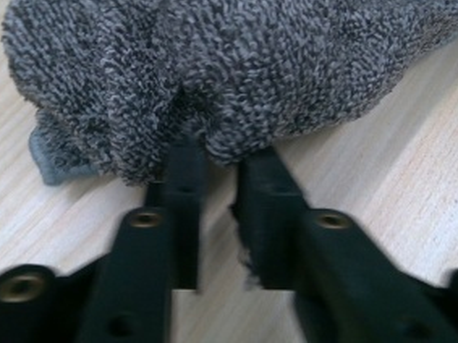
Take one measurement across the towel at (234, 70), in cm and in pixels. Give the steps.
True size ≈ 10.9 cm
Endpoints: (10, 70), (405, 70)
Size in pixels = 405 - 10 = 395 px
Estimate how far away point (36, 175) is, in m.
0.138
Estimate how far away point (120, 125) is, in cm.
8.8
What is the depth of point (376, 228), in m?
0.118
